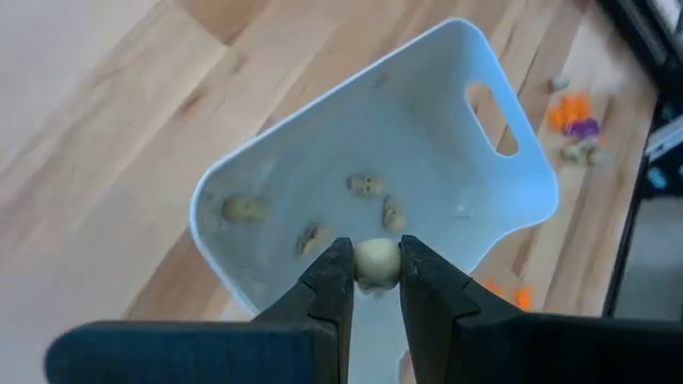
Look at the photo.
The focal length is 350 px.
The surface at column 303, row 186 and the pale trinket at column 376, row 261 differ in depth, and the closer of them is the pale trinket at column 376, row 261.
With the surface at column 224, row 127 set to zero depth, the surface at column 569, row 221 sits at 15.4 cm.
The segment joining the pale trinket at column 376, row 261 and the surface at column 20, row 105 has a length of 19.3 cm.
Seen from the camera, the surface at column 20, row 105 lies at a depth of 16.8 cm.
Depth-wise, of the surface at column 417, row 253 and the surface at column 186, row 177, the nearer is the surface at column 417, row 253.
distance from the surface at column 186, row 177 to the surface at column 569, row 221 is roughly 37.3 cm
From the lens, the surface at column 208, row 152 is about 20.6 cm away.
